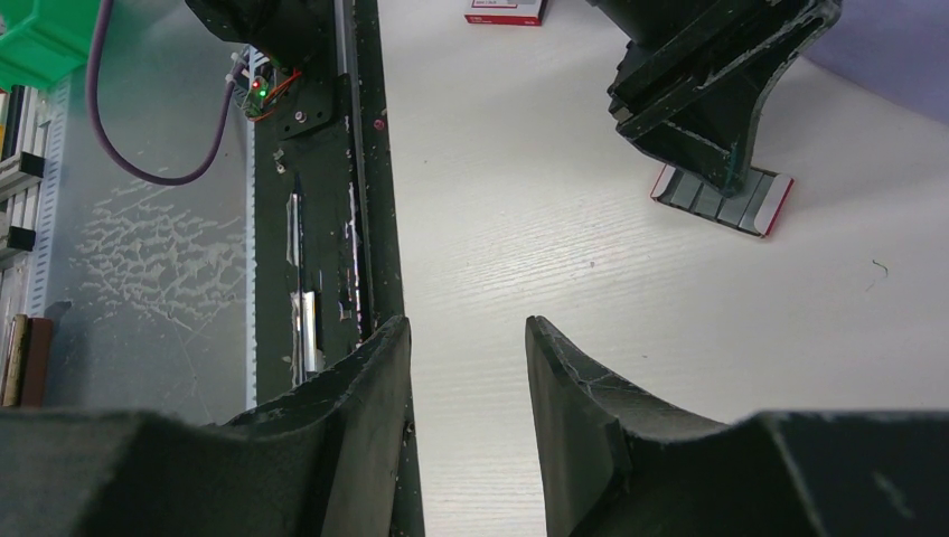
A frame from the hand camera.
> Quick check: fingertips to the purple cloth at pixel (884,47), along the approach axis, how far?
18.5 cm
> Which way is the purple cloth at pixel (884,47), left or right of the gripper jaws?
right
